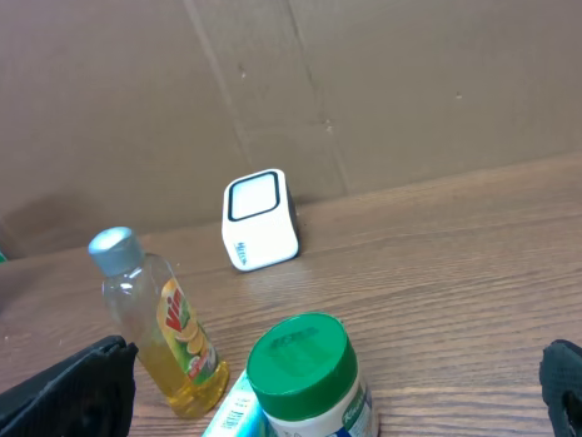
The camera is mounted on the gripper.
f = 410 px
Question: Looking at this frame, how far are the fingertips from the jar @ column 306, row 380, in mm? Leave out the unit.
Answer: 149

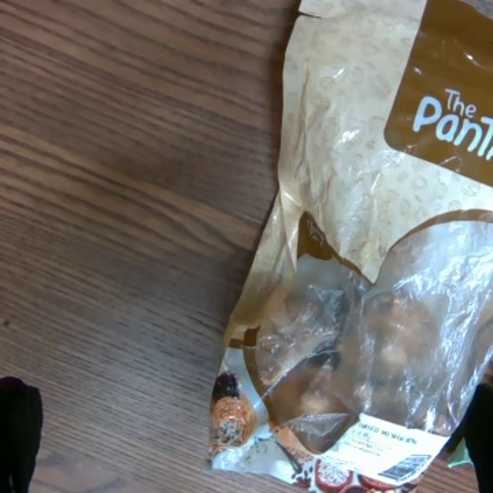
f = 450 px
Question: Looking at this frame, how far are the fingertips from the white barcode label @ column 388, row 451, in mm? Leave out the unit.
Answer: 123

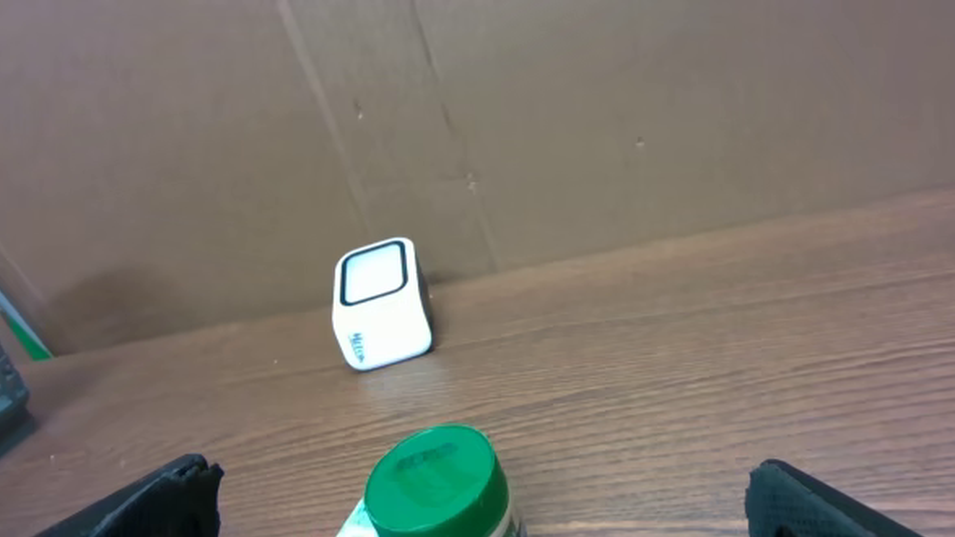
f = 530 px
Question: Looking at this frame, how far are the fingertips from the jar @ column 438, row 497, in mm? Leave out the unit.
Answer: 156

